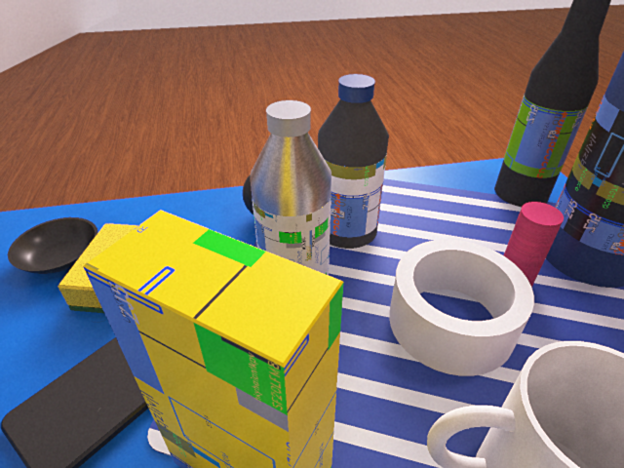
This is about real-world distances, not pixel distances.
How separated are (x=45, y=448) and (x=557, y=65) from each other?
511 millimetres

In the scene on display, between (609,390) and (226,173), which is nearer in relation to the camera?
(609,390)

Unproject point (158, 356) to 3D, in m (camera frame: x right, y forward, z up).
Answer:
(-0.064, 0.182, -0.051)

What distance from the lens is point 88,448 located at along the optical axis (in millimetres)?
278

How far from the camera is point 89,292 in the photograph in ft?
1.18

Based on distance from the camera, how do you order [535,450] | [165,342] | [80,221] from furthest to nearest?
[80,221]
[535,450]
[165,342]

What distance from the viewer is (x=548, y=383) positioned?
0.26 m

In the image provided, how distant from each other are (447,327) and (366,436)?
0.09 m

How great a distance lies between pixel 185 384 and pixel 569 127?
1.405 feet

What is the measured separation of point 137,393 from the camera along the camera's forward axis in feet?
1.01

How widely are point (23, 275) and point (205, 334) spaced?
355 millimetres

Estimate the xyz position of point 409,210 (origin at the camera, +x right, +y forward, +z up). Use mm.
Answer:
(109, 488, 27)

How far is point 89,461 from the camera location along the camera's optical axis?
0.28 metres

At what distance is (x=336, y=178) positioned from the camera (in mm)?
390

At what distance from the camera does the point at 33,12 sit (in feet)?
11.65

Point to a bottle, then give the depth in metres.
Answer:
(292,190), 0.303 metres

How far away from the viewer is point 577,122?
16.91 inches
